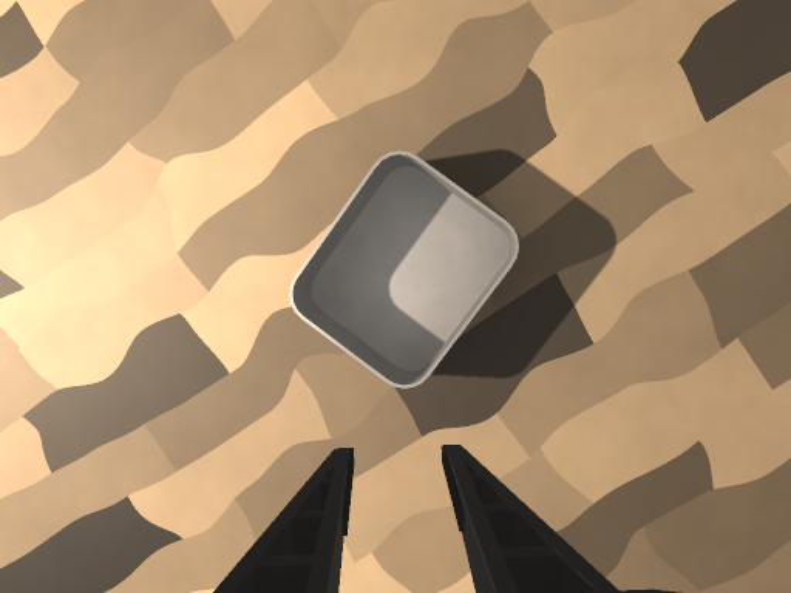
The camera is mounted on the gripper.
What's the forward offset of the bin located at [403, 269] from the fingertips along the tool axis? Measure in inches. 12.7
Euclidean distance, fingertips → pixel [408, 187]? Measure in inches. 13.3
In the approach direction, what's the distance between the fingertips and pixel [689, 337]? Measure in inches. 11.6
Tell me how much farther the gripper must advance to line up with pixel [210, 343]. Measure in inches. 13.5
Relative to my gripper, is the bin on the left or the right? right
